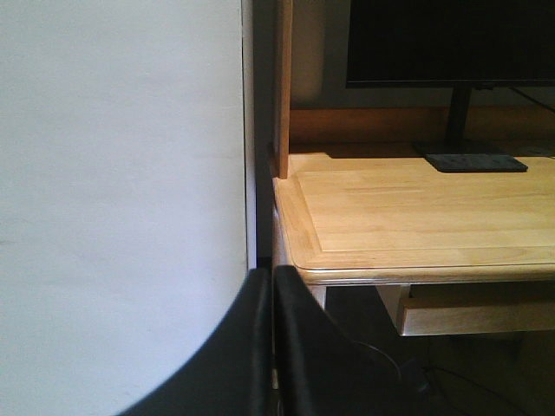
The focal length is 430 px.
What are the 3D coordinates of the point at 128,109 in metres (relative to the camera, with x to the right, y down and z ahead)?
(-0.233, -0.134, 0.724)

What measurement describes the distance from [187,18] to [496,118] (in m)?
0.718

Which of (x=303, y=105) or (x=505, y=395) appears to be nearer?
(x=303, y=105)

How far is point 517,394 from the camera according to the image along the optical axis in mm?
1252

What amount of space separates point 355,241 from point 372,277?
72mm

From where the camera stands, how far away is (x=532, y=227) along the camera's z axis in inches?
24.36

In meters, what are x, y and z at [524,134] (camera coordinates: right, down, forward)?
(0.584, -0.125, 0.987)

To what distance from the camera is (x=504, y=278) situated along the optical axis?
1.740ft

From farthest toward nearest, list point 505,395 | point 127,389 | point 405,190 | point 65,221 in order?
point 505,395 > point 127,389 > point 65,221 > point 405,190

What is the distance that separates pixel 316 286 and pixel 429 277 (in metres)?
0.137

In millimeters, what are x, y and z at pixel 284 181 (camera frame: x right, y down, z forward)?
(31, -14, 781)

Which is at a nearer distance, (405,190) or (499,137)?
(405,190)

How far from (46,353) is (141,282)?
0.274 m

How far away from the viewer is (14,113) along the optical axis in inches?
28.16

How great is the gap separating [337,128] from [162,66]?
1.453ft

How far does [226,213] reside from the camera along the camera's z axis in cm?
81.3

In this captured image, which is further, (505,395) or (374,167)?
(505,395)

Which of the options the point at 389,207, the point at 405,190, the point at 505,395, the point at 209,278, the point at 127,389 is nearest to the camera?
the point at 389,207

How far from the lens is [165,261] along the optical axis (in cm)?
84.6

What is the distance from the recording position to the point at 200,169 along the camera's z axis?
775mm

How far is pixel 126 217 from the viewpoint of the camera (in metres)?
0.804

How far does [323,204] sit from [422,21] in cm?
38.9

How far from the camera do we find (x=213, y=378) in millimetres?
68
